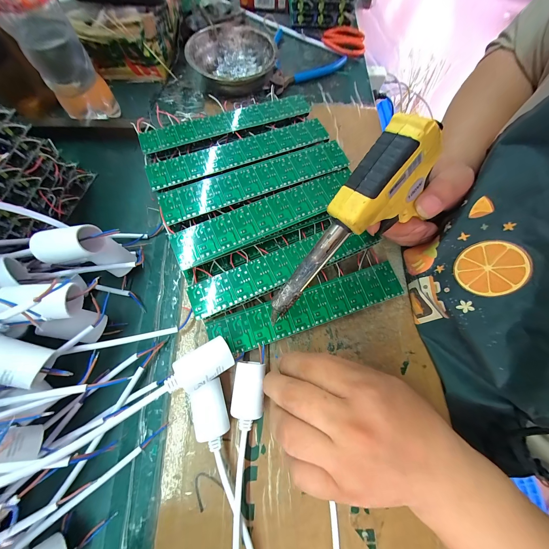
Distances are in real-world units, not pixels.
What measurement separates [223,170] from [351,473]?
0.878 ft

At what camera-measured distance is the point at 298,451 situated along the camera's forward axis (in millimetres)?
141

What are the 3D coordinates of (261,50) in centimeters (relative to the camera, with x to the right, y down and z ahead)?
(-2.1, -35.1, 36.4)

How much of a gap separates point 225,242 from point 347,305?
13.8 centimetres

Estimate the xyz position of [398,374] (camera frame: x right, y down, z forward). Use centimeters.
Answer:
(12.3, 9.9, 23.0)

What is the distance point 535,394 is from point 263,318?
0.660ft

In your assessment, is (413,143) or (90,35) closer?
(413,143)

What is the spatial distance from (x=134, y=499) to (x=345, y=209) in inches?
11.36

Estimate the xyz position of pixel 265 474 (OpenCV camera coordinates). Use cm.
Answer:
(-0.7, 17.0, 19.8)

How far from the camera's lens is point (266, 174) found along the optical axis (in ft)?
0.801

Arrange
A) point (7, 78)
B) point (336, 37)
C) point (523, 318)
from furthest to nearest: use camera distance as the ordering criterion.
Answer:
point (336, 37) > point (7, 78) > point (523, 318)

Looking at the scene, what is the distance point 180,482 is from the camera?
7.66 inches

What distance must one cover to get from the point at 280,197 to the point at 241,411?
0.656 feet

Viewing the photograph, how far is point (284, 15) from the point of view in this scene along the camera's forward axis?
0.437 meters

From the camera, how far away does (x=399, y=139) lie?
150 millimetres

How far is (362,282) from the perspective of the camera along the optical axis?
0.805 feet

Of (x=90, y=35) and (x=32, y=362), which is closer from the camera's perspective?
(x=32, y=362)

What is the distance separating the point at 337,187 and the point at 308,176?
34 millimetres

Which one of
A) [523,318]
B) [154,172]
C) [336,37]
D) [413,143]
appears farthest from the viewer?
[336,37]

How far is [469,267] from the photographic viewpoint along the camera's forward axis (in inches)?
7.73

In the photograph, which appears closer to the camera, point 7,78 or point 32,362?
point 32,362

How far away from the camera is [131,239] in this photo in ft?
0.864

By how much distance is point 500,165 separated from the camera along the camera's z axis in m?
0.189
